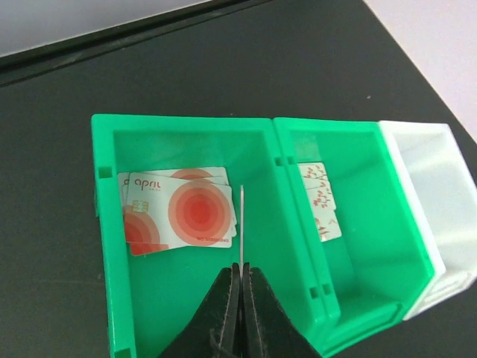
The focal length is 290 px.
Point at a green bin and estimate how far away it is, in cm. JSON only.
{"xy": [380, 266], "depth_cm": 27.2}
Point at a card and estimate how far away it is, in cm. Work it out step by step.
Location: (173, 212)
Edge pixels: (175, 247), (185, 180)
Apparent span = √((185 - 175)² + (247 - 180)²) = 68 px
True span ≈ 5.6 cm
Distance = focal length · true span / apparent span = 290 · 5.6 / 68 = 23.9 cm
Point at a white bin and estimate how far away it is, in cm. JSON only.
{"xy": [437, 183], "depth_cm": 33.5}
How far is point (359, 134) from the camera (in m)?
0.263
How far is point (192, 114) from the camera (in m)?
0.287
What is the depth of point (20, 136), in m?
0.217
